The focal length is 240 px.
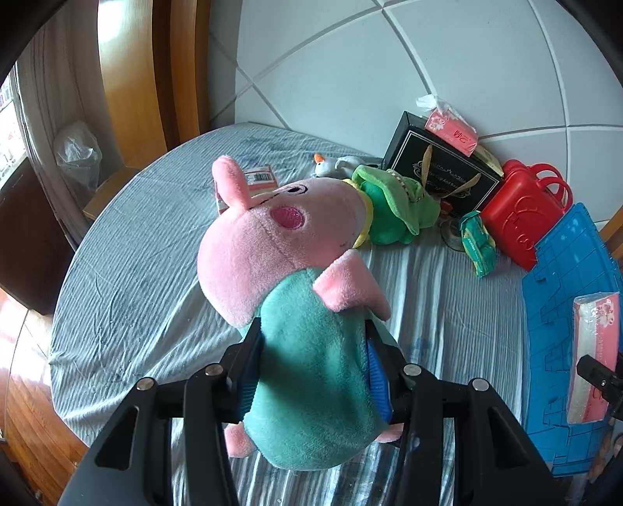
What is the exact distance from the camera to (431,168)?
0.481 meters

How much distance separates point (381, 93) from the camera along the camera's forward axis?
0.487 m

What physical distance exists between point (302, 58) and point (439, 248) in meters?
0.594

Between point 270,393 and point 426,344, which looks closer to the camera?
point 270,393

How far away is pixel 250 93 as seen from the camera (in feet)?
1.881

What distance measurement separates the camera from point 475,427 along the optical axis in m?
0.046

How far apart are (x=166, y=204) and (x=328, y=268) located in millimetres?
459

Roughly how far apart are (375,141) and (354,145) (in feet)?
0.221

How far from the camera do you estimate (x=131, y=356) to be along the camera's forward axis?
0.271m

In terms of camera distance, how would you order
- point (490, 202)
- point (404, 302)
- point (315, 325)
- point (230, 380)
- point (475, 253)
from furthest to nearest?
1. point (490, 202)
2. point (475, 253)
3. point (404, 302)
4. point (315, 325)
5. point (230, 380)

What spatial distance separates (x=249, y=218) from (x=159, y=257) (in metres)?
0.339

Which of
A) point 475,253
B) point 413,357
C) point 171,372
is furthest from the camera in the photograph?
point 475,253

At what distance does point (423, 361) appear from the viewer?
34.9 cm

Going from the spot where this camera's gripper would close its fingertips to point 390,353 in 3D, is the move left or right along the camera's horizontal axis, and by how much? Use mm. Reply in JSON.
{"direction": "right", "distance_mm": 33}

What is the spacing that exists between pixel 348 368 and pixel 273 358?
0.032m

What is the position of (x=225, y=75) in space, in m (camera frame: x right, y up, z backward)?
(-0.261, 0.573, -0.524)

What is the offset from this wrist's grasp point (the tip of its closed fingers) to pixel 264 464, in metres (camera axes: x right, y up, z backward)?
(-0.063, -0.237, -0.104)

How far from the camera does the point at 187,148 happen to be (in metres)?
0.533

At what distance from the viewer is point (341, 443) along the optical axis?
85 millimetres

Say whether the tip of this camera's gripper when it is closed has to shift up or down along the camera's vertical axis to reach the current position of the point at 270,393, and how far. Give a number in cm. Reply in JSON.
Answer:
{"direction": "down", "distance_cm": 2.2}

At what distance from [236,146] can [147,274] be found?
1.321ft

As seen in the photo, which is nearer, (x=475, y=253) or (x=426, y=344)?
(x=426, y=344)

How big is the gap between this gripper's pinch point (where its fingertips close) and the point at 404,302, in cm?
32.0

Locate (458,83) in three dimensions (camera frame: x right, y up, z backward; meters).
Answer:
(0.369, 0.451, -0.382)

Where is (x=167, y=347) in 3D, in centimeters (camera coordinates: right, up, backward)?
(-21.2, -12.3, -29.2)

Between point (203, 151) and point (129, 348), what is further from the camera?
point (203, 151)

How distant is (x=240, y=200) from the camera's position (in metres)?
0.123
